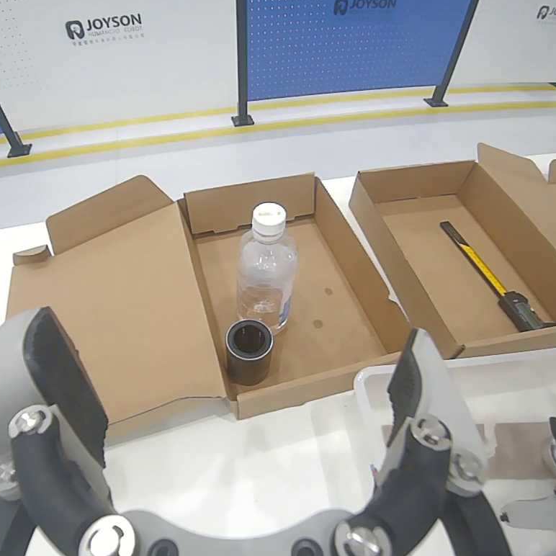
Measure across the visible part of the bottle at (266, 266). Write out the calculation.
Real span ≈ 5.9 cm
Edge pixels: (237, 263), (295, 270)
Span in the image = √((295 - 237)² + (270 - 263)²) = 58 px
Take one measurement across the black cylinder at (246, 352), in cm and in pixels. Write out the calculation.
Real span ≈ 4.5 cm
Edge pixels: (227, 352), (271, 352)
Span in the image = 271 - 227 = 44 px
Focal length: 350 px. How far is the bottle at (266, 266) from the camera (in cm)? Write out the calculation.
Distance = focal length · real span / span in the image = 350 · 5.9 / 58 = 35.6 cm
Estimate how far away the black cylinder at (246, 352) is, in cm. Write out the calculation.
Distance = focal length · real span / span in the image = 350 · 4.5 / 44 = 35.8 cm
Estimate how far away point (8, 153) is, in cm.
217.0
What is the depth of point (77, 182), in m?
2.014
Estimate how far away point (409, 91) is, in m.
2.449
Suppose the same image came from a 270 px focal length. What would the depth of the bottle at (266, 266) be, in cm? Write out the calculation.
Distance = focal length · real span / span in the image = 270 · 5.9 / 58 = 27.5 cm
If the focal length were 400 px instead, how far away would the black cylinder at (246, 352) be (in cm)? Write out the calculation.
Distance = focal length · real span / span in the image = 400 · 4.5 / 44 = 40.9 cm
